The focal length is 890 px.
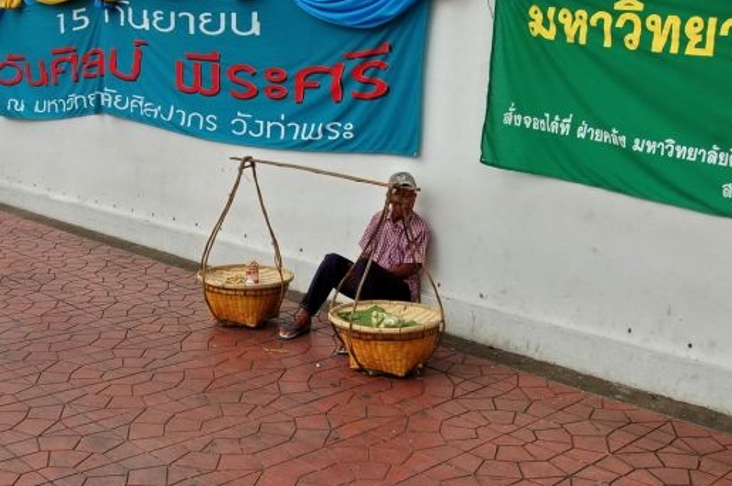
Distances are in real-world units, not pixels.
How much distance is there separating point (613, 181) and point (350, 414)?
1.89 metres

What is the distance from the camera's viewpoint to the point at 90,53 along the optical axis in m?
8.57

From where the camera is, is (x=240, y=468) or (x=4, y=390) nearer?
(x=240, y=468)

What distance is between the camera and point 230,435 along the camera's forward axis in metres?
4.29

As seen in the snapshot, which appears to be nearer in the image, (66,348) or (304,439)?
(304,439)

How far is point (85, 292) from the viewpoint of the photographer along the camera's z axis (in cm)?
671

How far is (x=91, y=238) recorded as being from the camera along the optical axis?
8520 mm

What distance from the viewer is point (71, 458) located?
4.01 meters

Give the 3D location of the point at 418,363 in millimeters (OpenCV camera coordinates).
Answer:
(296, 676, 5033)

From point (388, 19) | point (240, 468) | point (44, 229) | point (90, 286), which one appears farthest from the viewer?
point (44, 229)

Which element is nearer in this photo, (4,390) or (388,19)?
(4,390)

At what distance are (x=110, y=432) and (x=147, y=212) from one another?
414 centimetres

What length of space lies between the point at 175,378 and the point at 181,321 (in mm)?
1077

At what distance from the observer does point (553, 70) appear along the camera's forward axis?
16.5 feet

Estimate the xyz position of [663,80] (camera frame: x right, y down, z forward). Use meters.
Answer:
(1.54, -0.84, 4.58)

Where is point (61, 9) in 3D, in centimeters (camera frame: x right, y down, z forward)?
(-307, -236, 882)

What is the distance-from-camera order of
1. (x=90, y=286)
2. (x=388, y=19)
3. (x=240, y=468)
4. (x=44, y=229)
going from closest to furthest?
(x=240, y=468) → (x=388, y=19) → (x=90, y=286) → (x=44, y=229)

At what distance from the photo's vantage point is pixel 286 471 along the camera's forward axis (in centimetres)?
394

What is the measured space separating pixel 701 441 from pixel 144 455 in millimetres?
2633

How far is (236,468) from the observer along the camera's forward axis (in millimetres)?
3959

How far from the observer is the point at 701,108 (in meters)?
4.45

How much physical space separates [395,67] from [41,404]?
9.90ft

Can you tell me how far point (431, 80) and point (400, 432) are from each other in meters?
2.42
